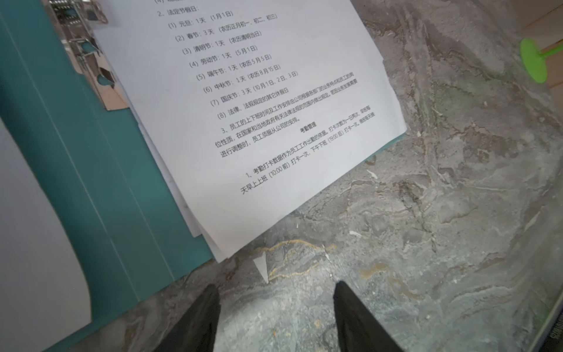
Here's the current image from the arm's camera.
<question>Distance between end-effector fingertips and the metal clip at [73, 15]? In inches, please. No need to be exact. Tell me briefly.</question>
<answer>Estimated at 8 inches.</answer>
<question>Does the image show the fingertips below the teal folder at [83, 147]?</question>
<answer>Yes.</answer>
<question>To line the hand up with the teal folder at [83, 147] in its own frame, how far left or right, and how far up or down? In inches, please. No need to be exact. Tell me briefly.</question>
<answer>You'd move 4 inches left and 2 inches up.</answer>
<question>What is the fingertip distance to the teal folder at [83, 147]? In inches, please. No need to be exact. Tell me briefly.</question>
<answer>Estimated at 5 inches.</answer>
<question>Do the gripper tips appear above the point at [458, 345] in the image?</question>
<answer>Yes.</answer>
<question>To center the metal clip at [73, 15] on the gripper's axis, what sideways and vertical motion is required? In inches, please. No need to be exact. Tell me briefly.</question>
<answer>Move 5 inches left and 5 inches up.</answer>
